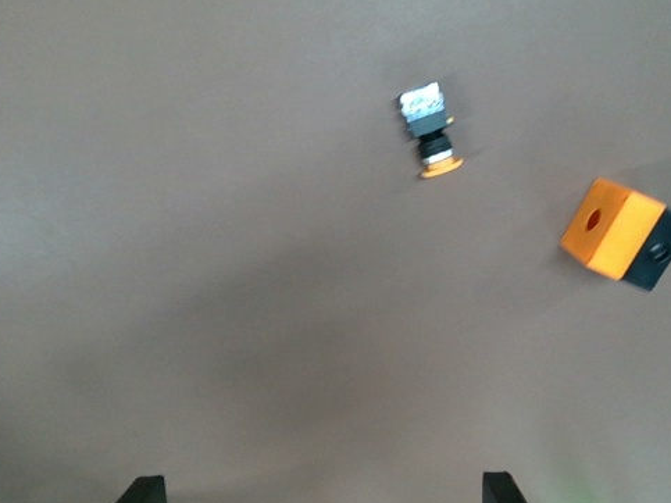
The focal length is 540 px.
[request] If the orange cube at (621,229) were pushed toward the right edge of the photo, would it get horizontally farther from the yellow-orange capped button at (429,134)?
[reply] Yes
[request] After mirroring the image left-to-right, would the orange cube at (621,229) sit to the right or left of the yellow-orange capped button at (429,134)?
[reply] Left
